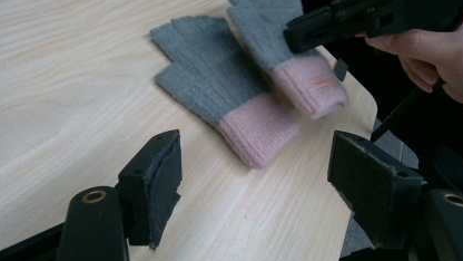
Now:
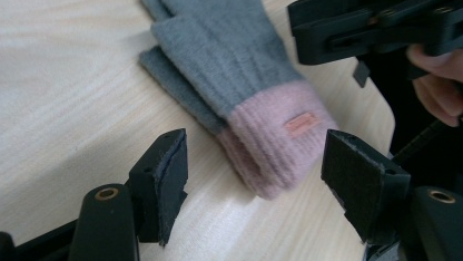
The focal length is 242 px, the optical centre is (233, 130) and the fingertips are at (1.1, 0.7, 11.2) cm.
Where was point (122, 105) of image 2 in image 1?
[147, 112]
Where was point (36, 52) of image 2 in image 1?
[90, 84]
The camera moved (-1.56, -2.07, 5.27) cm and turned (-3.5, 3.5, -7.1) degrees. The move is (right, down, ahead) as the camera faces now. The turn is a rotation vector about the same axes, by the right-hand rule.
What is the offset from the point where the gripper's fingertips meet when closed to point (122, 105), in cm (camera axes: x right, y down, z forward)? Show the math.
In image 1: (147, 112)
Lens distortion: small
Corrected for the turn = (147, 112) rotated by (3.5, -3.5, 7.1) degrees = (133, 85)
Shift in y = 85 − 105 = -20 px
Pixels from centre = 85 − 130 = -45 px
Depth = (focal length × move down − pixels from centre × move ahead) / shift = (242 × (-2.07) − (-45) × 5.27) / (-20) = (-500.94 − (-237.15)) / (-20) = -263.79 / (-20) = 13.2 cm
Right of the camera = (x − centre x) × depth / focal length = (122 − 233) × 13.2 / 242 = -6.1 cm
Down from the camera = (y − centre y) × depth / focal length = (105 − 130) × 13.2 / 242 = -1.4 cm
From the fingertips = (right, down, depth) − fingertips = (-6.1, -1.4, 13.2) − (1.1, 0.7, 11.2) = (-7.2, -2.1, 2.0) cm
Between the fingers? no
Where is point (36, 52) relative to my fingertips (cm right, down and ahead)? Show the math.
In image 1: (90, 84)
Lens distortion: small
Corrected for the turn = (90, 84) rotated by (3.5, -3.5, 7.1) degrees = (75, 47)
Shift in x = 75 − 36 = 39 px
Pixels from centre = 75 − 233 = -158 px
Depth = (focal length × move right − pixels from centre × move ahead) / shift = (242 × (-1.56) − (-158) × 5.27) / 39 = (-377.52 − (-832.66)) / 39 = 455.14 / 39 = 11.7 cm
Right of the camera ≈ -9.7 cm
Down from the camera ≈ -3.8 cm
From the fingertips = (right, down, depth) − fingertips = (-9.7, -3.8, 11.7) − (1.1, 0.7, 11.2) = (-10.8, -4.5, 0.5) cm
Between the fingers? no
